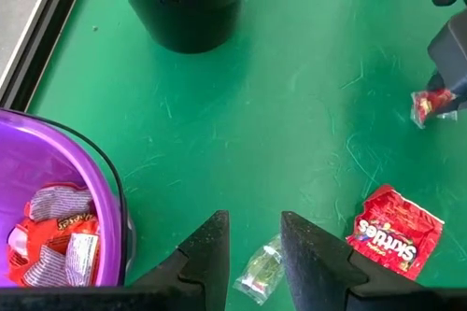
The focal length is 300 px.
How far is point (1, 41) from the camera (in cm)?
126.7
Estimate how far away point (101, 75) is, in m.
0.333
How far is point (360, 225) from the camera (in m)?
0.289
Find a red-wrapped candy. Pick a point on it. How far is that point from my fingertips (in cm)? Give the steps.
Where the fingertips would meet: pixel (256, 223), depth: about 11.0 cm
Red-wrapped candy: pixel (397, 233), depth: about 28.5 cm
Ahead = object depth - fingertip depth = 28.5 - 11.0 = 17.5 cm
Right of the fingertips: about 15.0 cm
Down from the fingertips: about 4.0 cm
Distance = sqrt(ahead^2 + right^2 + down^2) = sqrt(17.5^2 + 15.0^2 + 4.0^2) = 23.4 cm
